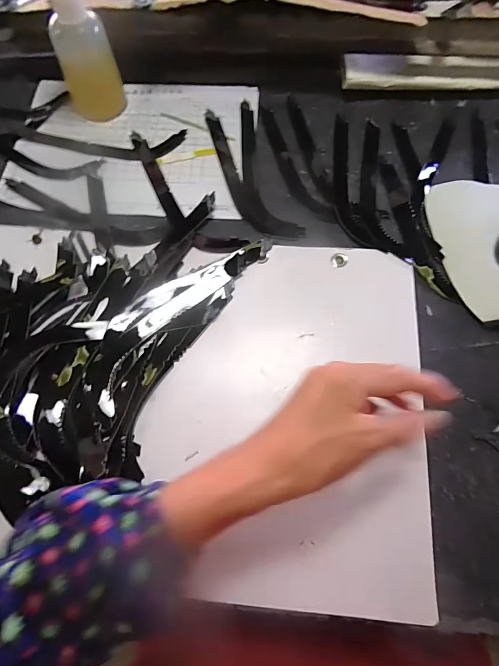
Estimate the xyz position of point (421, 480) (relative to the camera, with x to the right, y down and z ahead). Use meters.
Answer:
(0.141, 0.121, 0.310)

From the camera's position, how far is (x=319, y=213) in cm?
41.2

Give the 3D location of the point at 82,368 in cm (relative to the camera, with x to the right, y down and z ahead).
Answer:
(-15.0, 3.2, 33.9)

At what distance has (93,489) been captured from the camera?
0.711 ft

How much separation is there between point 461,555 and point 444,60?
0.564 m

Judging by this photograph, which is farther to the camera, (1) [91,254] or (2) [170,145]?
(2) [170,145]

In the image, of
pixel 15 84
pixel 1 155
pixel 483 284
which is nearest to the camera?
pixel 483 284

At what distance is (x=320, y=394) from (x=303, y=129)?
0.381 m

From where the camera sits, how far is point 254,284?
383 millimetres

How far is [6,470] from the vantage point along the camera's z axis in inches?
11.37

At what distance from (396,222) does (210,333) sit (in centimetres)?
23.1

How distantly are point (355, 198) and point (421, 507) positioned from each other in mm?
313

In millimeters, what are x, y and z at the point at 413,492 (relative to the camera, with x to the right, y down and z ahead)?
(134, 129, 308)

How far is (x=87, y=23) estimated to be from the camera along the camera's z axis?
40.5cm

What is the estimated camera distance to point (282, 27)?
1.450 feet

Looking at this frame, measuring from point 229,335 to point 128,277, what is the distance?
0.120 metres

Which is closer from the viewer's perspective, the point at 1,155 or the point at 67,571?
the point at 67,571

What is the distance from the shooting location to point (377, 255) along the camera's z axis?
386 mm

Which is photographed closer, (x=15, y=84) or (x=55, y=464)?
(x=55, y=464)

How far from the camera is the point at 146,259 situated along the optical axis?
0.389 meters

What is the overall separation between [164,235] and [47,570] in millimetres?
311

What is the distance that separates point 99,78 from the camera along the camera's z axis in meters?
0.443

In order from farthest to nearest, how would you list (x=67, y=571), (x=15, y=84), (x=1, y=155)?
(x=15, y=84) > (x=1, y=155) > (x=67, y=571)
